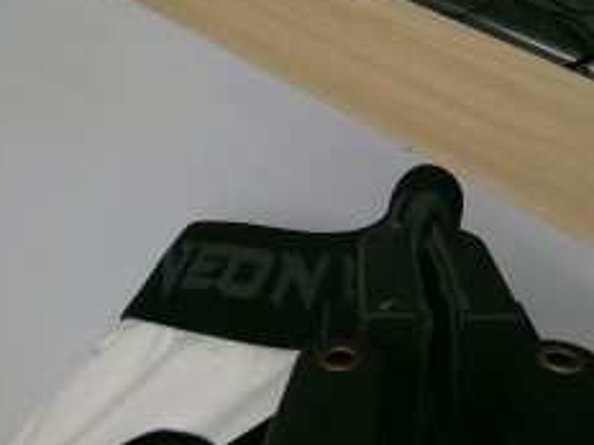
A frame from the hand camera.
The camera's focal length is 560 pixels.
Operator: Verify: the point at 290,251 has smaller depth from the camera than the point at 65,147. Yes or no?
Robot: Yes
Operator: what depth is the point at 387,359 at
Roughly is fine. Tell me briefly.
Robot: Roughly 3 in.
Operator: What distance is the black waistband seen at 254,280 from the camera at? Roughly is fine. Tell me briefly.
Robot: 8 in.
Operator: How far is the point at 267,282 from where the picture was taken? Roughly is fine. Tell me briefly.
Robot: Close to 8 in.
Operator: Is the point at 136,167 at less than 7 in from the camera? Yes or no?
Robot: No
